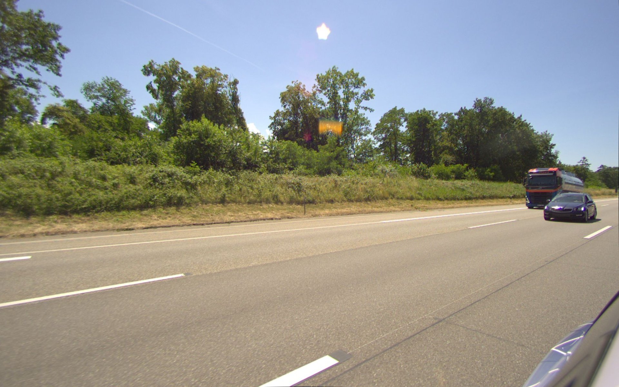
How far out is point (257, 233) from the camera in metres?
11.1

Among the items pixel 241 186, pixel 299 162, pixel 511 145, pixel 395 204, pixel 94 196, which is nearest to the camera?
pixel 94 196

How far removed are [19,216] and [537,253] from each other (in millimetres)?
16138

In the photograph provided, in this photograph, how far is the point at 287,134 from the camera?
1876 inches

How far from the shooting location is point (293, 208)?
1872cm

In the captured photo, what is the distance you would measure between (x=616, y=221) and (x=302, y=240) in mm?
16298

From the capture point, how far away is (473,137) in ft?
214

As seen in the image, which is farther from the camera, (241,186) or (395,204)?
(395,204)

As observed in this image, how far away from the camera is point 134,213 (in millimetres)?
13416

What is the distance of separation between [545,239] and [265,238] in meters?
8.56

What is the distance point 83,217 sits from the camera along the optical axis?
12.2 meters

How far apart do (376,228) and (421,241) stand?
3200 millimetres

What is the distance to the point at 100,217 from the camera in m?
12.6

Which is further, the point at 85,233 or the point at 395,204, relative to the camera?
the point at 395,204

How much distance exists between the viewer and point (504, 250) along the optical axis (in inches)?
311

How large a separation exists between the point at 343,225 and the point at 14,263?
33.6 feet

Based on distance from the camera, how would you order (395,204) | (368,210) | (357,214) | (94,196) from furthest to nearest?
(395,204) > (368,210) > (357,214) > (94,196)

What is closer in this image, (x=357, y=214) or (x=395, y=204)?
(x=357, y=214)

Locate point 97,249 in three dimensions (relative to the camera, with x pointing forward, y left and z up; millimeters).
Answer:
(8003, 5193, -1443)

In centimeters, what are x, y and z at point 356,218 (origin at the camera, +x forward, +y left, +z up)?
(1713, -273, -147)

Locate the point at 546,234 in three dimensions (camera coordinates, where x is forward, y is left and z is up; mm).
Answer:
(10839, -8163, -1452)

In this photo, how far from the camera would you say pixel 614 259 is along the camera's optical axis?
6.98 m

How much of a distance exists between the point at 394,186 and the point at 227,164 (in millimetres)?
14180
